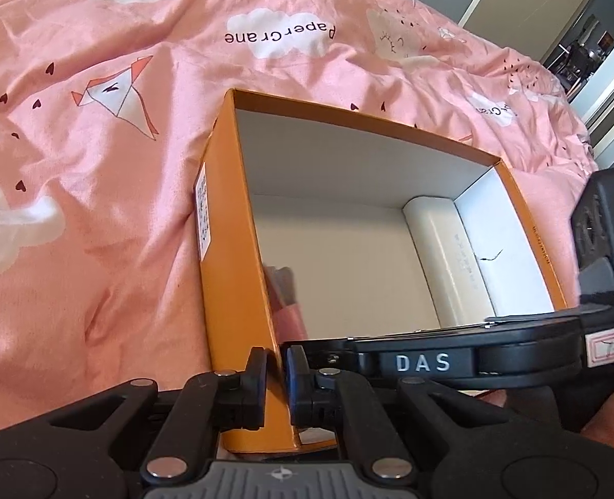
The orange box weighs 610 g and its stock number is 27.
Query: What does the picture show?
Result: Black grippers are at an orange box with a white interior, which holds a white rounded case and sits on pink printed bedding.
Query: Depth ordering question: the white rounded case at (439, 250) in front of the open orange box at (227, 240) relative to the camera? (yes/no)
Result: no
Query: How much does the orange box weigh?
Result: The orange box weighs 610 g.
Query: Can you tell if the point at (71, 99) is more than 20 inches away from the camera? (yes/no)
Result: no
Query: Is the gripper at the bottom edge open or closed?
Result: It is nearly closed, with only a narrow gap between its fingers.
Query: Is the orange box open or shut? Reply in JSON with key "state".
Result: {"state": "open"}
